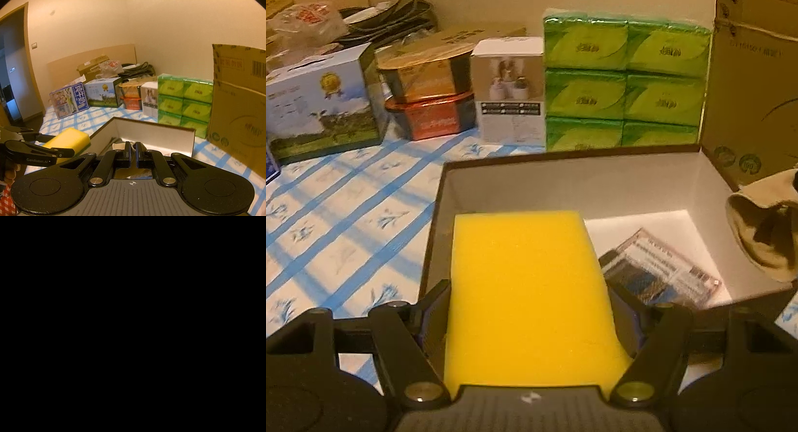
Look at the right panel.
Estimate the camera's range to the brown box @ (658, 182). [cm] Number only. 47.3
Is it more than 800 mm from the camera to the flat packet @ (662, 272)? No
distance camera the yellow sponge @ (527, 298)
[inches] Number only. 5.5
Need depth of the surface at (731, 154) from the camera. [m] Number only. 0.533
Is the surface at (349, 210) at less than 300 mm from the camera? No
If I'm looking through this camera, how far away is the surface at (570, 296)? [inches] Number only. 5.6
